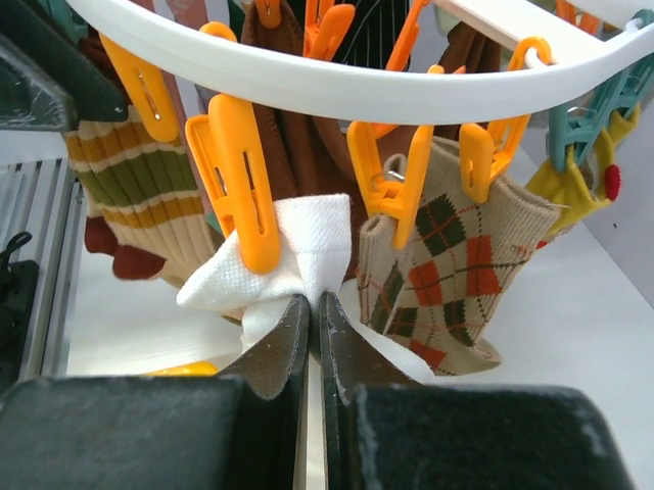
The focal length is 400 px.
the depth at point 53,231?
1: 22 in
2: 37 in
1: 22 in
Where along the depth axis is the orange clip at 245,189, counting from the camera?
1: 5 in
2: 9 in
1: 5 in
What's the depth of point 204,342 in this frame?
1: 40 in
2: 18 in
2: 18 in
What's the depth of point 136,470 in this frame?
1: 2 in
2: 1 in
2: 1 in
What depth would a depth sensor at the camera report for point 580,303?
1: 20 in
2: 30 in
1: 20 in
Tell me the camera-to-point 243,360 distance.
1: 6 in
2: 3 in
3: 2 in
2: 3 in
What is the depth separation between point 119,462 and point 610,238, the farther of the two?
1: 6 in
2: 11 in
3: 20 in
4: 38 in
3: 20 in
